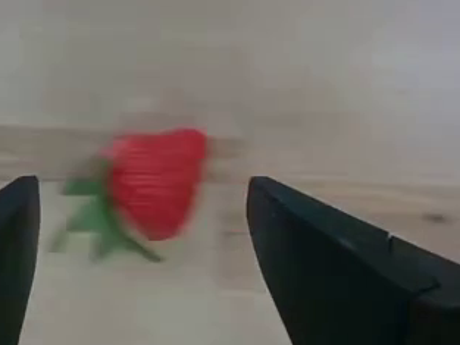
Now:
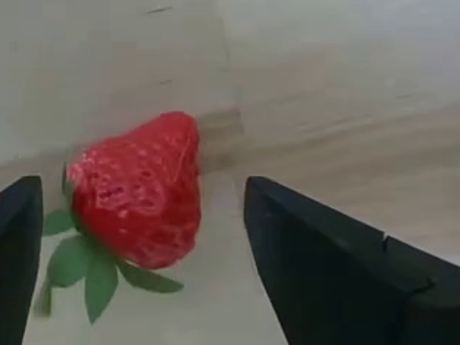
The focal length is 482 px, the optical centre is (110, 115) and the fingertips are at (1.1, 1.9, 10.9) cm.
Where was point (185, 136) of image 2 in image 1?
[199, 150]
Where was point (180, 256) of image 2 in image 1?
[172, 235]
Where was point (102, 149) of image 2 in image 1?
[136, 139]
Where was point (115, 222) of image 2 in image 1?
[132, 196]
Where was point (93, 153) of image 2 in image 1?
[128, 141]
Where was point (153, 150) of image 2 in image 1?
[175, 152]
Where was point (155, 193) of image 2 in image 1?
[168, 183]
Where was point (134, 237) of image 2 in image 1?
[144, 211]
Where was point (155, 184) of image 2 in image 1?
[170, 177]
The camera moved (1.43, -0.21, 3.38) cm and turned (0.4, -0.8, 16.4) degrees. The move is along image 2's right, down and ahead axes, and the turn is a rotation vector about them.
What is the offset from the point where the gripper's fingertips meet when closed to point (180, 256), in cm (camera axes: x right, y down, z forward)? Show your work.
Same point in image 1: (172, 235)
Lens distortion: small
With the camera's turn undone = (172, 235) rotated by (-0.4, 0.8, -16.4) degrees = (211, 215)
Shift in y = 215 − 256 = -41 px
Pixels from centre = 215 − 115 = 100 px
Depth = (focal length × move down − pixels from centre × move ahead) ÷ shift = (482 × (-0.21) − 100 × 3.38) ÷ (-41) = (-101.22 − 338) ÷ (-41) = -439.22 ÷ (-41) = 10.7 cm
Right of the camera = (x − centre x) × depth ÷ focal length = (180 − 110) × 10.7 ÷ 482 = 1.6 cm
Down from the camera = (y − centre y) × depth ÷ focal length = (256 − 115) × 10.7 ÷ 482 = 3.1 cm
From the fingertips = (right, down, depth) − fingertips = (1.6, 3.1, 10.7) − (1.1, 1.9, 10.9) = (0.5, 1.2, -0.2) cm
Between the fingers? maybe
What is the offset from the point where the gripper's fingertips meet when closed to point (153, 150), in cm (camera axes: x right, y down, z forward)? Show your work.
Same point in image 1: (175, 152)
Lens distortion: small
With the camera's turn undone = (175, 152) rotated by (-0.4, 0.8, -16.4) degrees = (190, 135)
Shift in x = 190 − 153 = 37 px
Pixels from centre = 190 − 110 = 80 px
Depth = (focal length × move right − pixels from centre × move ahead) ÷ shift = (482 × 1.43 − 80 × 3.38) ÷ 37 = (689.26 − 270.4) ÷ 37 = 418.86 ÷ 37 = 11.3 cm
Right of the camera = (x − centre x) × depth ÷ focal length = (153 − 110) × 11.3 ÷ 482 = 1.0 cm
Down from the camera = (y − centre y) × depth ÷ focal length = (150 − 115) × 11.3 ÷ 482 = 0.8 cm
From the fingertips = (right, down, depth) − fingertips = (1.0, 0.8, 11.3) − (1.1, 1.9, 10.9) = (-0.1, -1.1, 0.4) cm
Between the fingers? maybe
